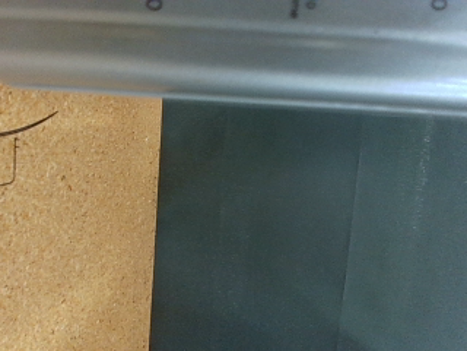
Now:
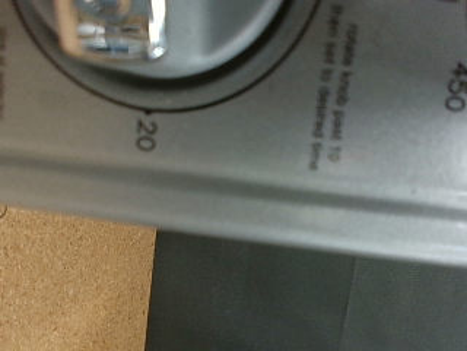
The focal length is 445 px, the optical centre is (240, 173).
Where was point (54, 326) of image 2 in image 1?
[62, 299]
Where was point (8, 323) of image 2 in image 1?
[19, 289]
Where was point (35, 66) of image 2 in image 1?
out of view
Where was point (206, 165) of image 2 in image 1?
[206, 19]
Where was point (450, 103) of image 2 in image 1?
out of view
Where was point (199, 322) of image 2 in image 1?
[201, 305]
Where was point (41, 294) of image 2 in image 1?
[49, 265]
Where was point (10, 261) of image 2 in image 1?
[20, 227]
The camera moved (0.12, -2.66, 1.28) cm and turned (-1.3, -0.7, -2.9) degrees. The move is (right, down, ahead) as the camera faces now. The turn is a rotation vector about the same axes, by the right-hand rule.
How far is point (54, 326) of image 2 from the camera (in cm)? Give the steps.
Same point in image 1: (62, 299)
Lens distortion: small
Without the rotation = (62, 299) rotated by (1.3, 0.7, 2.9) degrees = (63, 279)
Parallax in y = 279 - 326 = -47 px
Pixels from centre = 279 - 173 = 106 px
Depth = (focal length * move down - pixels from centre * move ahead) / parallax = (445 * (-2.66) - 106 * 1.28) / (-47) = (-1183.7 - 135.68) / (-47) = -1319.38 / (-47) = 28.1 cm
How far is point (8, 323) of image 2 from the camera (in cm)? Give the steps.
Same point in image 1: (19, 289)
Lens distortion: small
Without the rotation = (19, 289) rotated by (1.3, 0.7, 2.9) degrees = (22, 267)
Parallax in y = 267 - 323 = -56 px
Pixels from centre = 267 - 173 = 94 px
Depth = (focal length * move down - pixels from centre * move ahead) / parallax = (445 * (-2.66) - 94 * 1.28) / (-56) = (-1183.7 - 120.32) / (-56) = -1304.02 / (-56) = 23.3 cm
